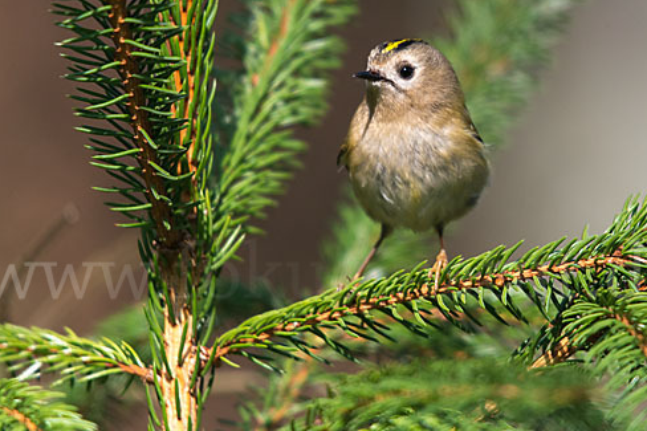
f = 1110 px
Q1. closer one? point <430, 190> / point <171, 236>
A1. point <171, 236>

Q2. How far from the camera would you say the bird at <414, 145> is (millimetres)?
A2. 383

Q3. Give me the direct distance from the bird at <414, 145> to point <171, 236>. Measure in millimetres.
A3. 133

